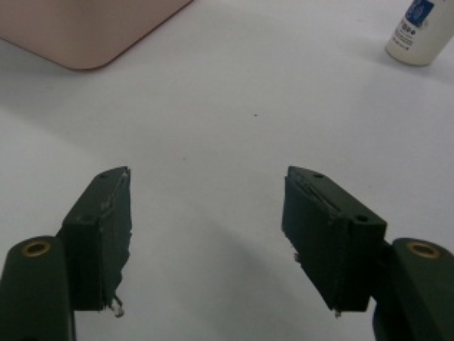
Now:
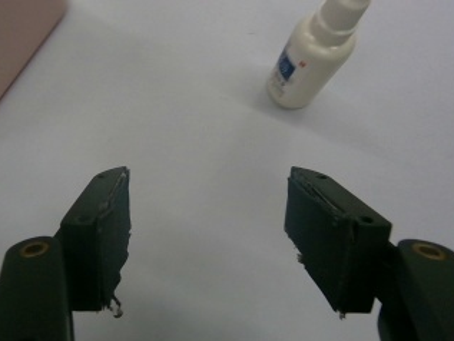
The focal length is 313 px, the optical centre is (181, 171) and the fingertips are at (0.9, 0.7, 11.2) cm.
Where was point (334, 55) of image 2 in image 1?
out of view
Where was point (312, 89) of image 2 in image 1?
[445, 36]
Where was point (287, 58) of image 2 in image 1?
[423, 0]
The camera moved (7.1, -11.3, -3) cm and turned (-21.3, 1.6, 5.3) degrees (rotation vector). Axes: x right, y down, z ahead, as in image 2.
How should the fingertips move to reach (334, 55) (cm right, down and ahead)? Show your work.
Same point in image 1: out of view, so can't triangulate
Estimated depth ≈ 14.7 cm
Right of the camera = (x - centre x) · depth / focal length = (334 - 181) · 14.7 / 313 = 7.2 cm
Down from the camera = (y - centre y) · depth / focal length = (55 - 171) · 14.7 / 313 = -5.4 cm
Offset = (right, down, depth) - fingertips = (7.2, -5.4, 14.7) - (0.9, 0.7, 11.2) = (6.3, -6.1, 3.5) cm
Between the fingers? no
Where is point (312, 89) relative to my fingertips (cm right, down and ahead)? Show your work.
Same point in image 1: (445, 36)
Lens distortion: small
Corrected for the turn = (445, 36) rotated by (21.3, -1.6, -5.3) degrees = (484, -166)
Disparity in y = -166 - 89 = -255 px
Pixels from centre = -166 - 171 = -337 px
Depth = (focal length · move down - pixels from centre · move ahead) / disparity = (313 · (-11.3) - (-337) · (-3)) / (-255) = (-3536.9 - 1011) / (-255) = -4547.9 / (-255) = 17.8 cm
Right of the camera = (x - centre x) · depth / focal length = (312 - 181) · 17.8 / 313 = 7.4 cm
Down from the camera = (y - centre y) · depth / focal length = (89 - 171) · 17.8 / 313 = -4.7 cm
Offset = (right, down, depth) - fingertips = (7.4, -4.7, 17.8) - (0.9, 0.7, 11.2) = (6.5, -5.4, 6.6) cm
Between the fingers? no
